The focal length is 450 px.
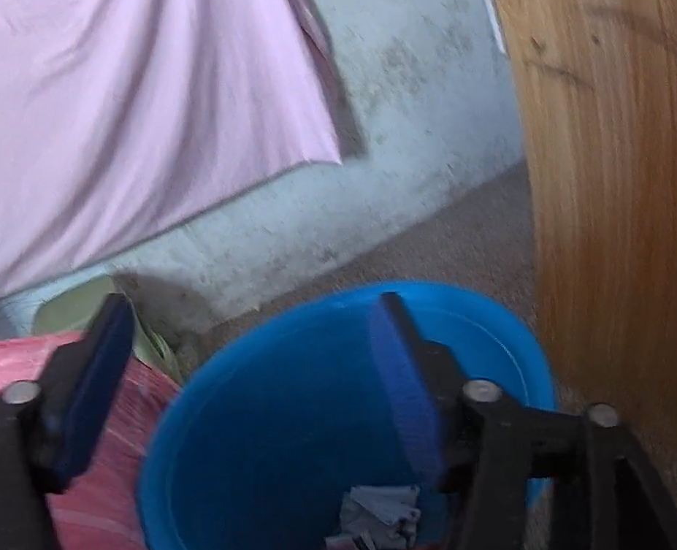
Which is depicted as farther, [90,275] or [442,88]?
[442,88]

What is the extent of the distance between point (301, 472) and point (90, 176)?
0.84 m

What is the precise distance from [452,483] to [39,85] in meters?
1.09

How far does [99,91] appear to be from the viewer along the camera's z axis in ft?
2.76

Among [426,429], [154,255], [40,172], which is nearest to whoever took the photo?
[426,429]

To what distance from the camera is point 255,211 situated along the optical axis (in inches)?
46.48

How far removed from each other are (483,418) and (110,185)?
1051 mm

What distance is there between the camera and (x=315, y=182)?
4.040ft

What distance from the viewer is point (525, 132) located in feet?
1.87

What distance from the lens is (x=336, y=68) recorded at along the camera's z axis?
1.14 metres

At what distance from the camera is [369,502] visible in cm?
44.8

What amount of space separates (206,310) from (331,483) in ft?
2.84

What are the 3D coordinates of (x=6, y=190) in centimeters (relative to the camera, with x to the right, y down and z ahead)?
(-76.9, -17.2, 82.7)

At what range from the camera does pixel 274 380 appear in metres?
0.38

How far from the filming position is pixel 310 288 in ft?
4.29

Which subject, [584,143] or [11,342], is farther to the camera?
[584,143]

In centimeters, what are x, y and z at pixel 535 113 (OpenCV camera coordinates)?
(27.4, -19.9, 53.5)

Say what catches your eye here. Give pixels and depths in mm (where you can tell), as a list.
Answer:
- wooden cabinet [657,134]
- blue plastic bucket [255,463]: 368 mm
